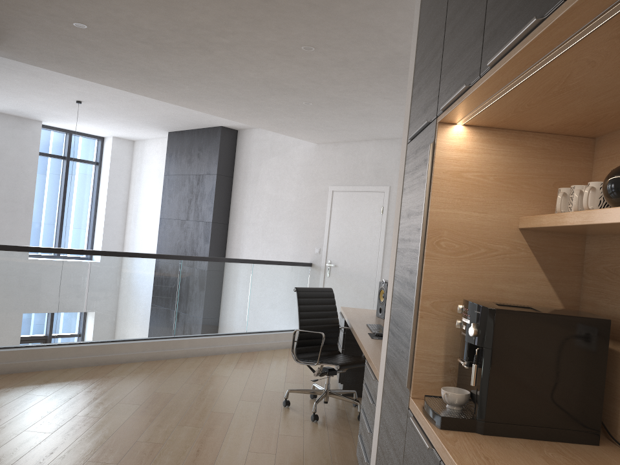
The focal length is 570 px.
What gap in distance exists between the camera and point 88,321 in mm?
5503

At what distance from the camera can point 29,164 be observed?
32.4 ft

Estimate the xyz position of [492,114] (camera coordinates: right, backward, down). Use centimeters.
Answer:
(62, -194, -40)

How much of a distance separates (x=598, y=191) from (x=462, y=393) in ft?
2.57

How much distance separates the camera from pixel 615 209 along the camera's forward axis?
1.47m

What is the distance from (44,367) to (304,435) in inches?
101

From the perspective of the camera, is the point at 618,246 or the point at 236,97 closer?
the point at 618,246

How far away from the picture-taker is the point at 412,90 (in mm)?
2763

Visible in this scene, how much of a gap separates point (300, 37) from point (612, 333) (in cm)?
267

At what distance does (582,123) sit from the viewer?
1.93 metres

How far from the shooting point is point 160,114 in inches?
326

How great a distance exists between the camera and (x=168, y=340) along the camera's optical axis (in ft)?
19.8

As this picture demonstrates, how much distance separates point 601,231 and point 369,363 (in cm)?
176

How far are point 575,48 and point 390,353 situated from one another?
1679 mm

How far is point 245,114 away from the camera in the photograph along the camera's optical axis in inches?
248

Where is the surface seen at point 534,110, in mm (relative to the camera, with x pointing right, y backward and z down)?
(714, -1829, -389)

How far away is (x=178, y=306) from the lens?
6214 millimetres

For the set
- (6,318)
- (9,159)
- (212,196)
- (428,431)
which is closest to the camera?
(428,431)

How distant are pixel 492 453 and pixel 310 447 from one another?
2472 millimetres

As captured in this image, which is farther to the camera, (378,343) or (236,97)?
(236,97)

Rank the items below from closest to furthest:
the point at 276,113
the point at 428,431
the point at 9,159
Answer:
the point at 428,431
the point at 276,113
the point at 9,159

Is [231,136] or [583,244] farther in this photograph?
[231,136]

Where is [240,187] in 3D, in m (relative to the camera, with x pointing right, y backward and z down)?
(-1.06, -8.81, -0.68)
